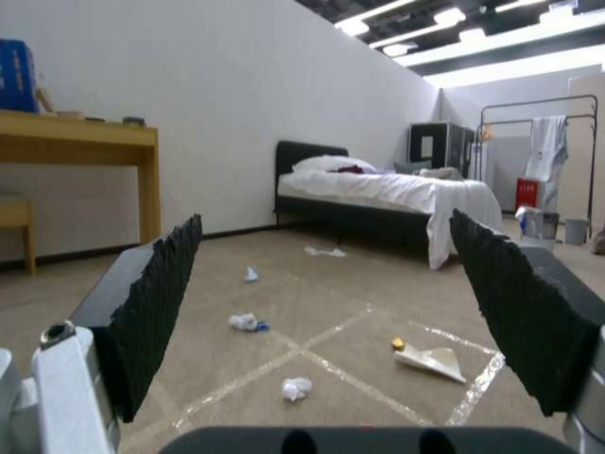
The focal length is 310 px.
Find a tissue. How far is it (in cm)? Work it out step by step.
Location: (297, 388)
Opposite edges: (282, 389), (311, 389)
Apparent span = 311 - 282 = 29 px
Physical span ≈ 10.1 cm
Distance = focal length × physical span / apparent span = 310 × 10.1 / 29 = 108.0 cm
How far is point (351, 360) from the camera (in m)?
1.241
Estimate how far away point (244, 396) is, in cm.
103.1
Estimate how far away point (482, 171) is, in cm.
511.0
